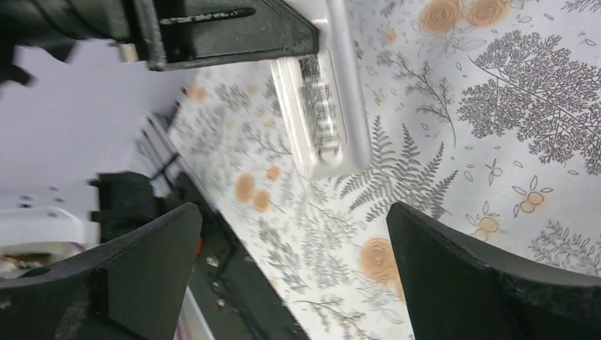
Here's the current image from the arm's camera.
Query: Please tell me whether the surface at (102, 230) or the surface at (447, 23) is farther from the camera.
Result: The surface at (102, 230).
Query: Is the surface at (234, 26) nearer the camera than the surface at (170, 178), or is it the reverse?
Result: The surface at (234, 26).
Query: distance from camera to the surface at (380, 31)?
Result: About 36.1 cm.
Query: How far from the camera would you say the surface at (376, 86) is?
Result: About 35.2 cm.
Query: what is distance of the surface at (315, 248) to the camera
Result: About 36.4 cm.
